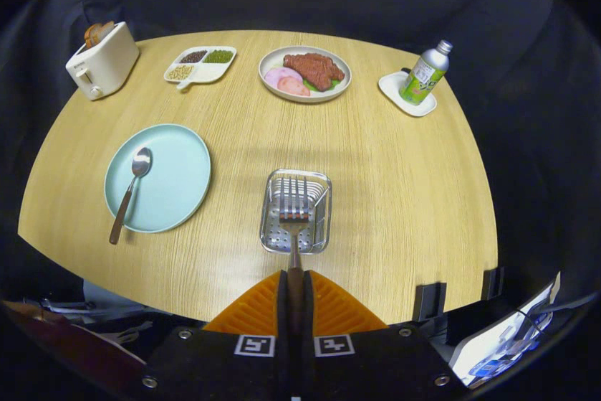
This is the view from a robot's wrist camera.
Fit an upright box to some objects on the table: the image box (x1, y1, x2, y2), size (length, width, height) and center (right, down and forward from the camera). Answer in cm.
- light blue plate: [104, 124, 211, 233], [21.1, 20.5, 1.5], [-24.4, -3.6, 33.3] cm

